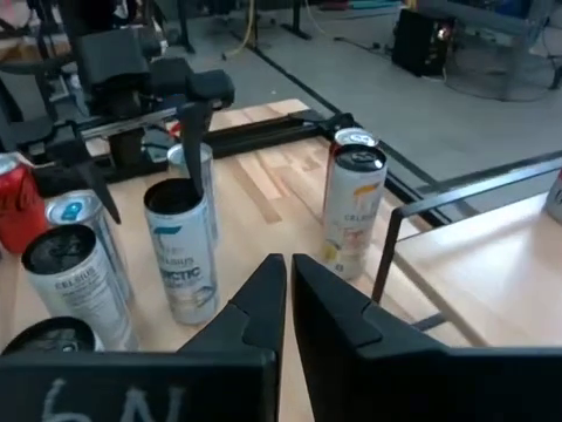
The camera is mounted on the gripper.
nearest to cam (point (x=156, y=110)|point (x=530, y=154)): point (x=156, y=110)
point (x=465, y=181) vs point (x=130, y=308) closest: point (x=130, y=308)
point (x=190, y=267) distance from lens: 0.353 meters
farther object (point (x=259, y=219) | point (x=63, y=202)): point (x=259, y=219)
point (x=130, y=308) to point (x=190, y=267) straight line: 0.125 meters
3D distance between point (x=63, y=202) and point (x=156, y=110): 0.135 meters
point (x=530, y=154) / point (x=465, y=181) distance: 0.576 meters
